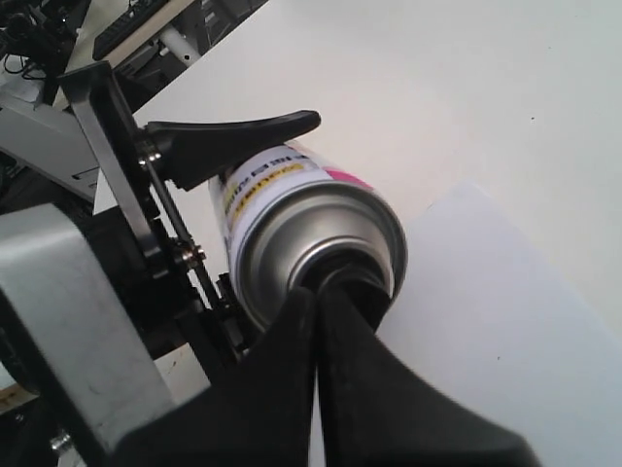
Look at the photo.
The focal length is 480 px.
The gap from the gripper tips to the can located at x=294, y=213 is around 4.9 cm.
